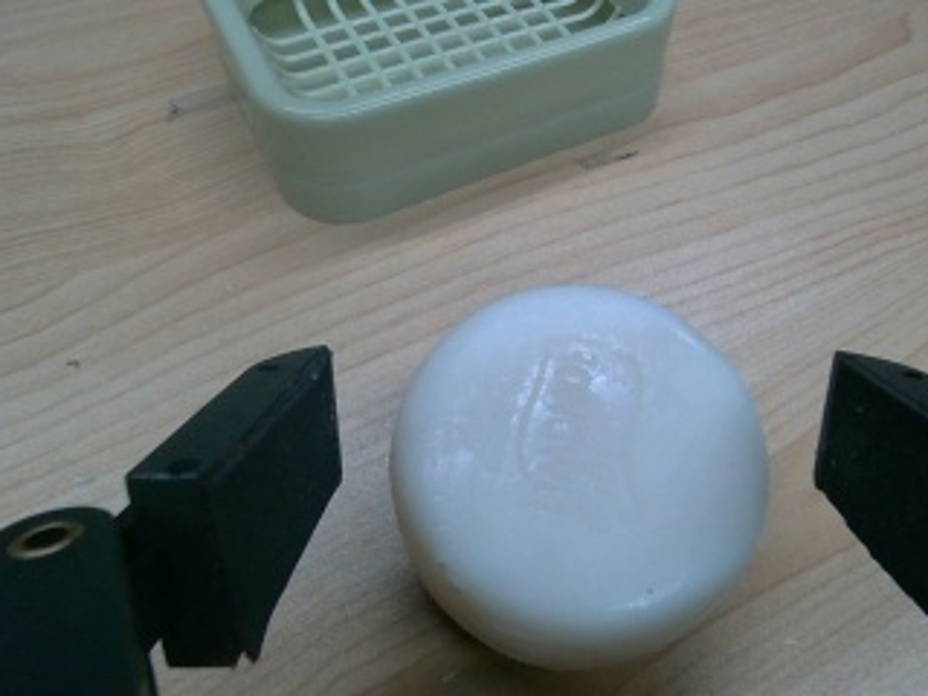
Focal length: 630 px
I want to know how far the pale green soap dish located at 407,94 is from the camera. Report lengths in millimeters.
About 150 millimeters.

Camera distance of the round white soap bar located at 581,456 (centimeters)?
The depth is 10.1 centimeters.

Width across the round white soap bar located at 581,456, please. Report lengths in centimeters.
About 6.1 centimeters.

